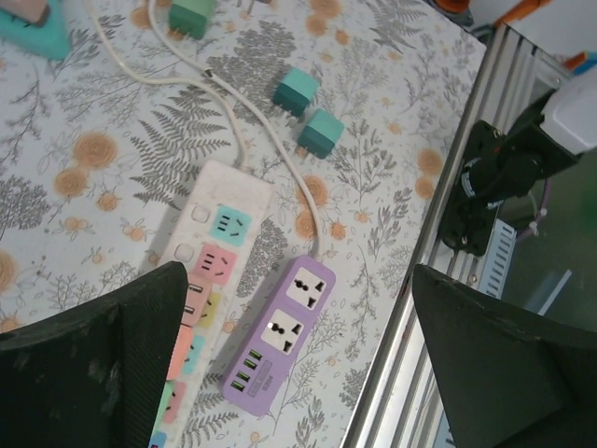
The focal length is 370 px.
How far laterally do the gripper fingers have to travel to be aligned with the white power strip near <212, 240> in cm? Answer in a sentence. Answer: In the left-right direction, the white power strip near <212, 240> is displaced from the claw by 8 cm left.
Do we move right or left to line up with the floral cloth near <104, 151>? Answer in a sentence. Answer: The lateral correction needed for the floral cloth is to the left.
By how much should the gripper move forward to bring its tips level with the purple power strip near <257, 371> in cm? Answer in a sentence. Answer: The gripper's remaining advance to be level with the purple power strip near <257, 371> is 3 cm.
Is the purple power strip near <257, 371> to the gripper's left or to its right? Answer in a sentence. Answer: To reach the purple power strip near <257, 371>, the hand has to go left.
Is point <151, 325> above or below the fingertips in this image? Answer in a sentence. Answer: Point <151, 325> appears below the fingertips in the image.
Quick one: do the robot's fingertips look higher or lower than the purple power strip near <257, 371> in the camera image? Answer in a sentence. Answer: The robot's fingertips are higher in the camera image.
